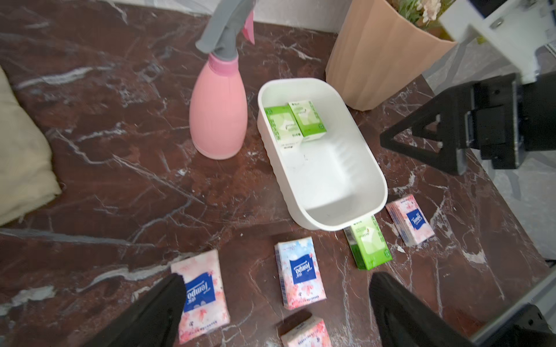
Aiming the tool tip at the box at (302,286) without moving forward requires 32 millimeters to the right and 146 millimeters down.
Aiming the tool tip at the pink packet at (205,315) without moving forward requires 76 millimeters to the left and 134 millimeters down.
The separation between the fingertips and the green packet at (365,239) measures 253 millimeters.
The fingertips would come level with the box at (302,286) after a forward move of 98 millimeters.
